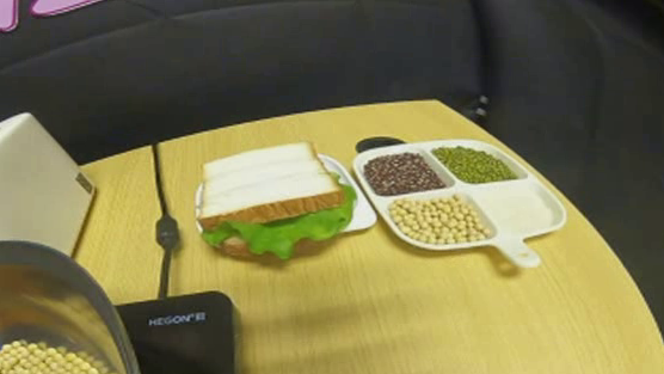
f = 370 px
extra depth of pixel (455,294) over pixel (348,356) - 4.1 centimetres.
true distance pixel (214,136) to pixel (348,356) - 32.5 centimetres.
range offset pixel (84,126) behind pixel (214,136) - 11.0 centimetres.
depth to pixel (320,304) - 22.1 centimetres.
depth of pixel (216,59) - 53.8 centimetres.
